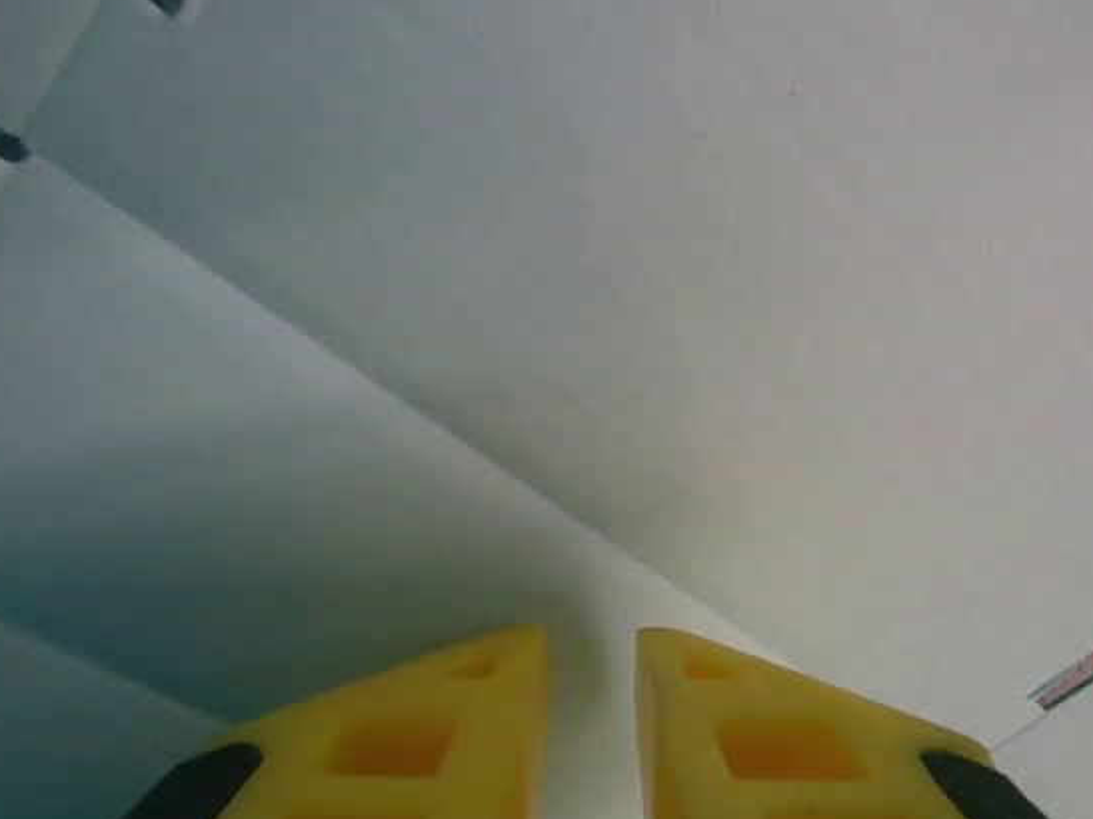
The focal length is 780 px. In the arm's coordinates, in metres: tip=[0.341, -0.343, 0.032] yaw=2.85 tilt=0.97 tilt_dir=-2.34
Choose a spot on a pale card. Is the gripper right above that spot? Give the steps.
Pale card: at (642, 264)
Where the gripper would land: (579, 667)
Gap right in the picture ≈ -0.011 m (measured parallel to the ground, though from here the point appears right of the landing spot)
Gap up in the picture ≈ 0.040 m
Picture right, in the arm's axes = (cos(yaw), sin(yaw)) = (cos(2.85), sin(2.85)) = (-0.958, 0.287)
Picture up, in the arm's axes = (-sin(yaw), cos(yaw)) = (-0.287, -0.958)
Move = gap right · picture right + gap up · picture up = -0.011 · (-0.958, 0.287) + 0.040 · (-0.287, -0.958) = (-0.001, -0.041) m
New position = tip + move = (0.341, -0.343) + (-0.001, -0.041) = (0.340, -0.384) m
Length of the move = √((-0.001)² + (-0.041)²) = 0.041 m
Lined up (within 0.02 m)? 0.041 ≥ 0.02, so no
